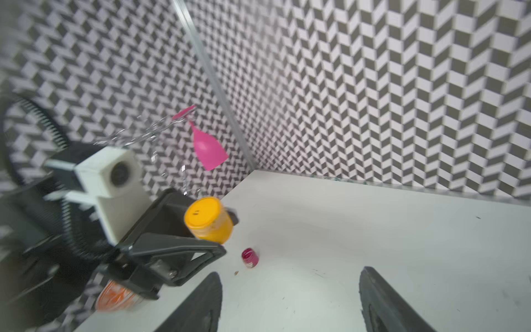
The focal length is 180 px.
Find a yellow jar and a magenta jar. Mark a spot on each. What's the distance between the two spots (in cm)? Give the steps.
Yellow jar: at (207, 219), depth: about 16.0 cm
Magenta jar: at (249, 256), depth: about 43.4 cm
Gap across the image: about 14.5 cm
Depth gap = 43.4 - 16.0 = 27.4 cm
Distance = sqrt(gap across the image^2 + depth gap^2) = sqrt(14.5^2 + 27.4^2) = 31.0 cm
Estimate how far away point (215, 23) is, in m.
0.590
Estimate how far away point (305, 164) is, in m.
0.673
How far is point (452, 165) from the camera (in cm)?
39.1
